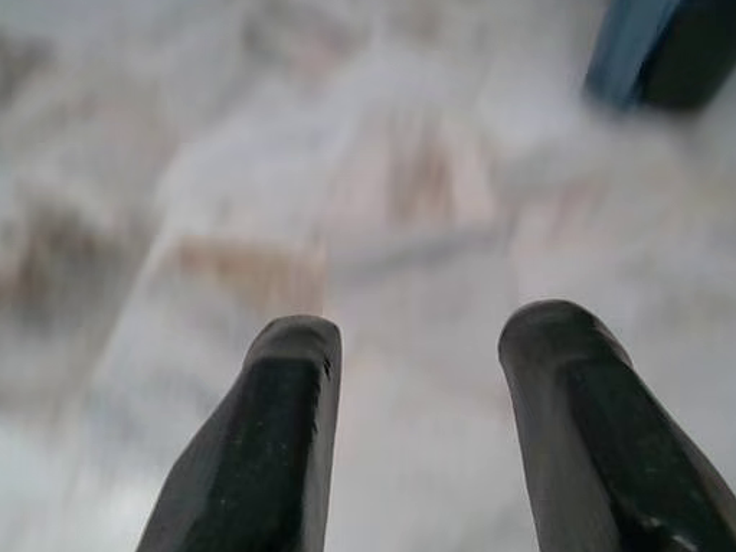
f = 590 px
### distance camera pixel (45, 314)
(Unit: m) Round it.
0.91

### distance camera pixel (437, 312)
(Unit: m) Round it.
0.91

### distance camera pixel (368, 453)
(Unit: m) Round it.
0.79

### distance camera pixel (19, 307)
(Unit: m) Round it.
0.92

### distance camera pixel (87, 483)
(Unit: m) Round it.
0.77

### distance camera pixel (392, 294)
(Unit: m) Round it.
0.93

